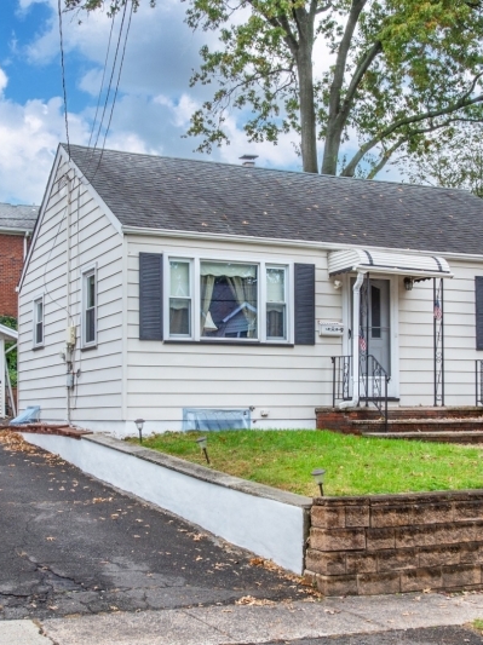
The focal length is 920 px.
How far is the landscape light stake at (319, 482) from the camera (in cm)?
800.4
